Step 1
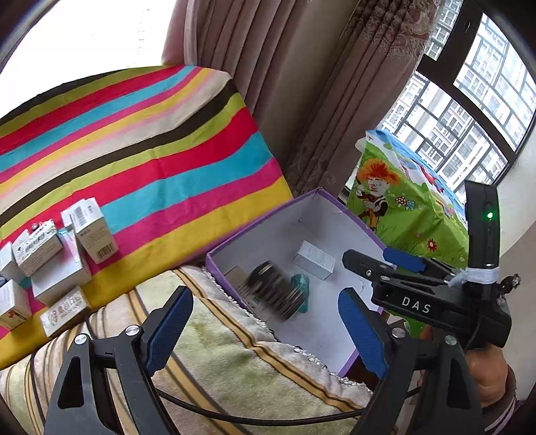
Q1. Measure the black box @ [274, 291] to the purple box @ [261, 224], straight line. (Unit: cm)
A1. Around 11.0 cm.

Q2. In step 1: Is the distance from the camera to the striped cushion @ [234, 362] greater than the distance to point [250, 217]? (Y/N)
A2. N.

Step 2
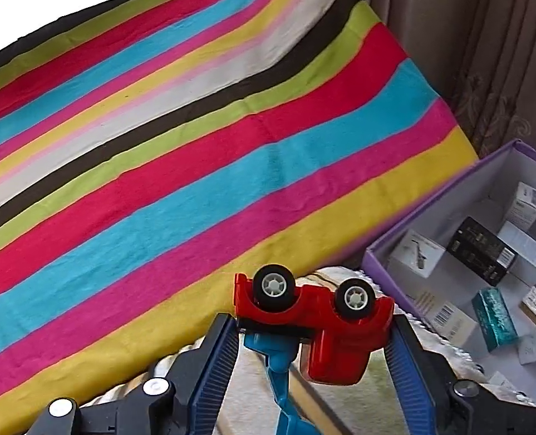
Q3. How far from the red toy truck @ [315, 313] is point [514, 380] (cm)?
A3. Looks like 33.7 cm.

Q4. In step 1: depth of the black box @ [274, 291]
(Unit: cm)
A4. 31.4 cm from the camera.

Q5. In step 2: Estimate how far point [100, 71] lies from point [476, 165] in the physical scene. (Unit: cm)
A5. Approximately 60.1 cm.

